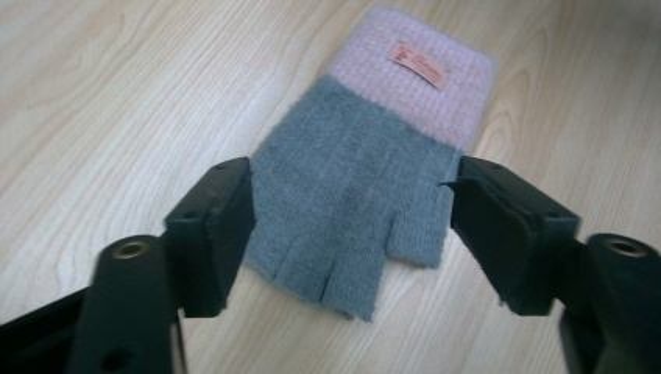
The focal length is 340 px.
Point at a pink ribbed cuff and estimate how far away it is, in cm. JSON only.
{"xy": [441, 109], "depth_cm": 17.3}
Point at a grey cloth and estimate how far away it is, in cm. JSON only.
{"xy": [351, 204], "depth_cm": 18.0}
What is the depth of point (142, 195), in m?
0.178
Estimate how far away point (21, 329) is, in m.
0.059
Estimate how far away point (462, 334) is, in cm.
17.4
